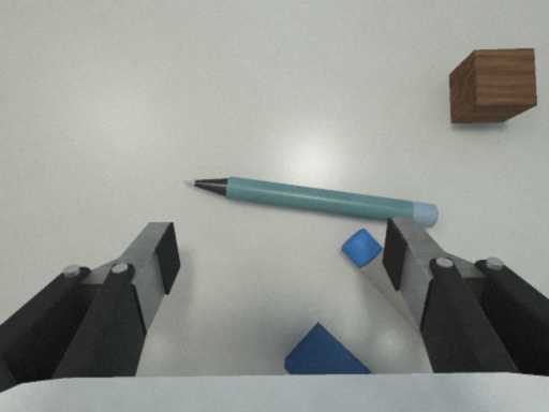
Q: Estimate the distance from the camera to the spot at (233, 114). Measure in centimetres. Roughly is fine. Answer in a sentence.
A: The camera is 20 cm from the spot at (233, 114).
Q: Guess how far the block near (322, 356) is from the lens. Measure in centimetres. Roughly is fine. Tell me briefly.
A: Close to 17 cm.
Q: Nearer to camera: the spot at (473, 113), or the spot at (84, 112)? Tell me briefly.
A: Closer: the spot at (473, 113)
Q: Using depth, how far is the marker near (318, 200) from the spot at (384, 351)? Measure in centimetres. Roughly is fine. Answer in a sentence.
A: My estimate is 9 cm.
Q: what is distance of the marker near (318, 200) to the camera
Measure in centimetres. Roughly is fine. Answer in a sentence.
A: The depth is 18 cm.
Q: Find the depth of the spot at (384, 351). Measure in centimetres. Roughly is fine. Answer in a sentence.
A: The depth is 19 cm.
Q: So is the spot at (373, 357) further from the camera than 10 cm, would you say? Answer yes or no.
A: Yes
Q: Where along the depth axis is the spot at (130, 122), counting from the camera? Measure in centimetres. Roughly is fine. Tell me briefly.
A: Estimated at 20 cm.
